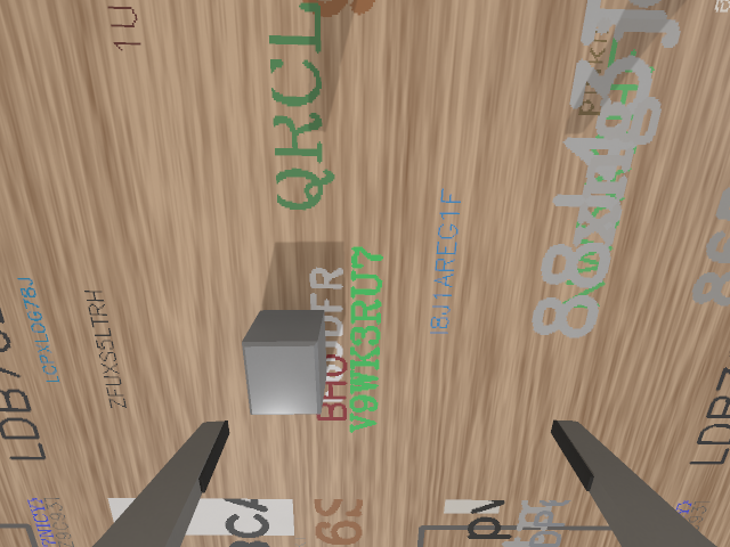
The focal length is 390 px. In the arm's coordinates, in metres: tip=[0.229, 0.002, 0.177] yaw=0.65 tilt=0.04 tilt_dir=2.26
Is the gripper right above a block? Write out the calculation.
Block: pixel (285, 362)
Where the gripper would land: (378, 312)
Offset right in the picture ≈ -0.041 m
Offset up in the picture ≈ -0.008 m
Picture right, in the arm's axes = (cos(yaw), sin(yaw)) = (cos(0.65), sin(0.65)) = (0.796, 0.605)
Picture up, in the arm's axes = (-sin(yaw), cos(yaw)) = (-0.605, 0.796)
Move = offset right × picture right + offset up × picture up = -0.041 × (0.796, 0.605) + (-0.008) × (-0.605, 0.796) = (-0.028, -0.031) m
Target = tip + move = (0.229, 0.002) + (-0.028, -0.031) = (0.201, -0.029) m
Distance to move = √((-0.028)² + (-0.031)²) = 0.042 m
Lined up (within 0.02 m)? 0.042 ≥ 0.02, so no
